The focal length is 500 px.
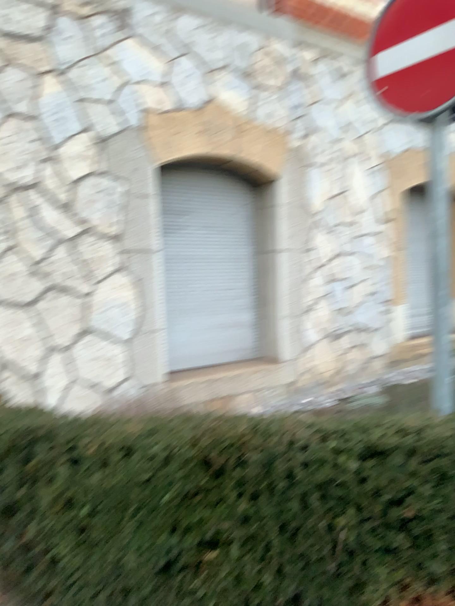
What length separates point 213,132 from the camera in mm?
4582

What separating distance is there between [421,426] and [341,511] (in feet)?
1.50

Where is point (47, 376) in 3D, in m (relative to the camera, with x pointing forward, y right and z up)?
(3.65, -1.31, -0.58)

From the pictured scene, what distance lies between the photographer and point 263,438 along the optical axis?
5.94 feet

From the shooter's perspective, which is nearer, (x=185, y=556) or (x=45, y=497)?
(x=185, y=556)

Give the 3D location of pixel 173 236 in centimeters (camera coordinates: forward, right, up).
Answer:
(472, -50, 56)

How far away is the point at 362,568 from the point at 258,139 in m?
4.06

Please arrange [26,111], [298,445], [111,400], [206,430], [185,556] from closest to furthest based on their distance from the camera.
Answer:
[185,556] < [298,445] < [206,430] < [26,111] < [111,400]

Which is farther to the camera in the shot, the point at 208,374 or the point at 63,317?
the point at 208,374

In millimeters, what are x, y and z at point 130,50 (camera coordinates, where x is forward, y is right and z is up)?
(4055, -779, 2000)

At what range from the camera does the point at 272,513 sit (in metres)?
1.59

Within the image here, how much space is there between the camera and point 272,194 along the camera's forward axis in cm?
500

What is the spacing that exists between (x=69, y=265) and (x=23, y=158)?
81 centimetres

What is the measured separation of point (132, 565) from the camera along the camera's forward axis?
1.63m

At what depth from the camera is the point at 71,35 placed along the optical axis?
12.3 ft

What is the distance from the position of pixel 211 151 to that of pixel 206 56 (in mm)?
853

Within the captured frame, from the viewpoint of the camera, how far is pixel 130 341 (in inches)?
165

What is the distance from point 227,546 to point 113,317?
263 cm

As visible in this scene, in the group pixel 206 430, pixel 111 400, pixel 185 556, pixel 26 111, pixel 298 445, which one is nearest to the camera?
pixel 185 556

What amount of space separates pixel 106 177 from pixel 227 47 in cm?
185

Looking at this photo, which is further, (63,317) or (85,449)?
(63,317)

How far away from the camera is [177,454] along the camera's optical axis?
171 cm

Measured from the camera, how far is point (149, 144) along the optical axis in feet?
13.8
